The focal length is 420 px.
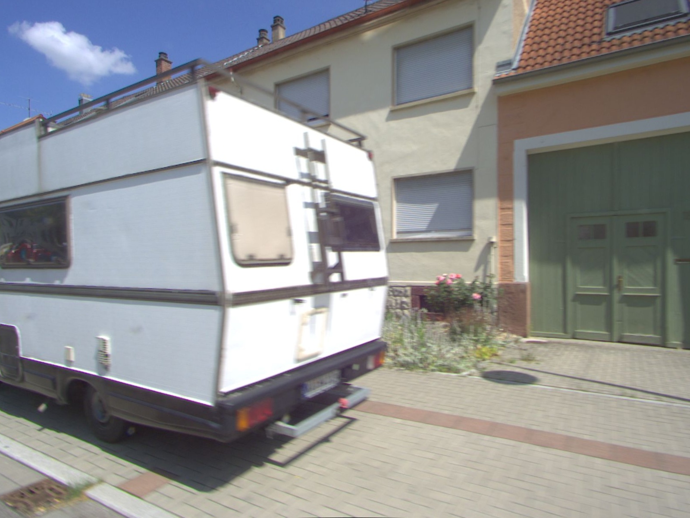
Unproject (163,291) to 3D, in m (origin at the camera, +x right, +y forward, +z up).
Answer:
(-1.20, 2.81, -0.20)

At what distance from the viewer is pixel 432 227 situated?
918 centimetres

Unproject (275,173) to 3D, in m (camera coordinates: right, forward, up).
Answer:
(-0.50, 3.07, 0.59)

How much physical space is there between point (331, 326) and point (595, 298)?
6.17 m

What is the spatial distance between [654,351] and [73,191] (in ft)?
26.8

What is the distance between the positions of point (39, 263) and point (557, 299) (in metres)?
8.00

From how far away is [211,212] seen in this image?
8.55 ft

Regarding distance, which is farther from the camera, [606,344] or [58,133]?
[606,344]

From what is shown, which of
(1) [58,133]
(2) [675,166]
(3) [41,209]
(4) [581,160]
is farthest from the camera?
(4) [581,160]

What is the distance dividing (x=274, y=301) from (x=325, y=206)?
100cm

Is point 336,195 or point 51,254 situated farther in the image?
point 51,254

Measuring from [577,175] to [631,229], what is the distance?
128 cm

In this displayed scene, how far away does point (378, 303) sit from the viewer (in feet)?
13.6

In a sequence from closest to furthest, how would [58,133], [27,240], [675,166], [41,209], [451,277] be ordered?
[58,133] < [41,209] < [27,240] < [675,166] < [451,277]

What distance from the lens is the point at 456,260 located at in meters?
8.77

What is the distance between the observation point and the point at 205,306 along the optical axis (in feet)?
8.51

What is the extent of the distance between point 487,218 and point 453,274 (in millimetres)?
1288

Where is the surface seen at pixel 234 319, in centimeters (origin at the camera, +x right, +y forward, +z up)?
(-67, 259, -36)

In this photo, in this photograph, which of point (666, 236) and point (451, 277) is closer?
point (666, 236)

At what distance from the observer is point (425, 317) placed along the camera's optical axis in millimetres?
7808

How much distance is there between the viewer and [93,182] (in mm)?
3298

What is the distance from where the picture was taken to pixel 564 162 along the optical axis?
787 cm

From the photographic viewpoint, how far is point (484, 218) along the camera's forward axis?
8.46m
